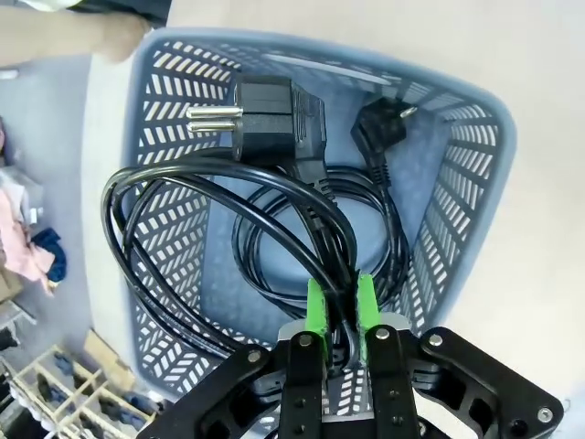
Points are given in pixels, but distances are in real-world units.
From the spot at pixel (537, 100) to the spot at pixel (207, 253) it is 0.36 metres.
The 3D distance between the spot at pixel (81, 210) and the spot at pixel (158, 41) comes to 1.91 metres.
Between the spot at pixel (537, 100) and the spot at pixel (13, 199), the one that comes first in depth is the spot at pixel (537, 100).
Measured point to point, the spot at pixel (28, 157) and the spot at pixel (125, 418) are 2.08 metres apart.
